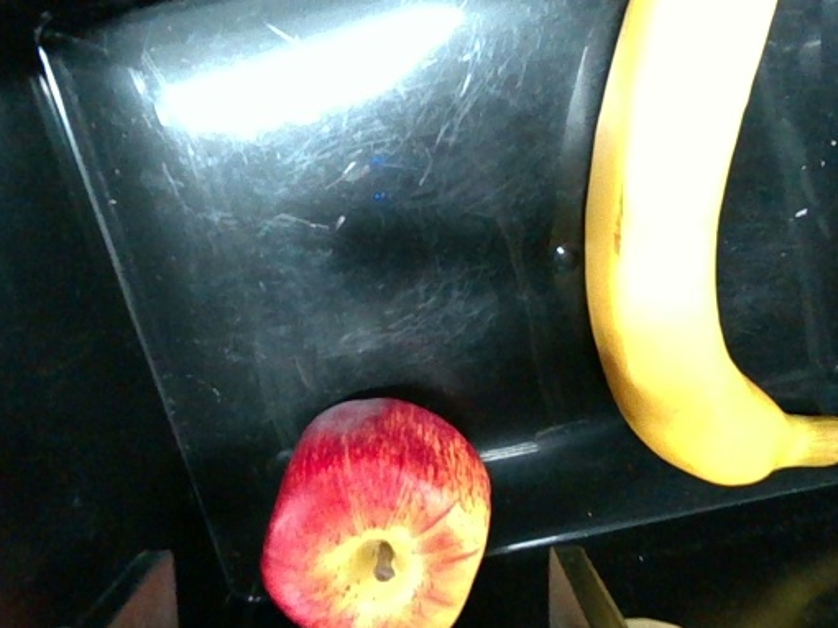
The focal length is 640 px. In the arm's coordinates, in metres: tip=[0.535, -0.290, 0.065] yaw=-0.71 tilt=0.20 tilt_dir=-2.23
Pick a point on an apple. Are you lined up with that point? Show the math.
Apple: at (377, 536)
Spot straight below the gripper: (368, 537)
Gap right in the picture ≈ 0.003 m
Gap up in the picture ≈ 0.000 m
Picture right, in the arm's axes = (cos(yaw), sin(yaw)) = (cos(-0.71), sin(-0.71)) = (0.758, -0.652)
Picture up, in the arm's axes = (-sin(yaw), cos(yaw)) = (0.652, 0.758)
Move = gap right × picture right + gap up × picture up = 0.003 × (0.758, -0.652) + 0.000 × (0.652, 0.758) = (0.002, -0.002) m
Target = tip + move = (0.535, -0.290) + (0.002, -0.002) = (0.537, -0.292) m
Length of the move = √(0.002² + (-0.002)²) = 0.003 m
Lined up (within 0.02 m)? 0.003 < 0.02, so yes
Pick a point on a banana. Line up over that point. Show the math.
Banana: at (699, 18)
Spot straight below the gripper: (368, 537)
Gap right in the picture ≈ 0.091 m
Gap up in the picture ≈ 0.135 m
Picture right, in the arm's axes = (cos(yaw), sin(yaw)) = (cos(-0.71), sin(-0.71)) = (0.758, -0.652)
Picture up, in the arm's axes = (-sin(yaw), cos(yaw)) = (0.652, 0.758)
Move = gap right × picture right + gap up × picture up = 0.091 × (0.758, -0.652) + 0.135 × (0.652, 0.758) = (0.157, 0.043) m
Target = tip + move = (0.535, -0.290) + (0.157, 0.043) = (0.692, -0.247) m
Length of the move = √(0.157² + 0.043²) = 0.163 m
Lined up before the move (within 0.02 m)? 0.163 ≥ 0.02, so no
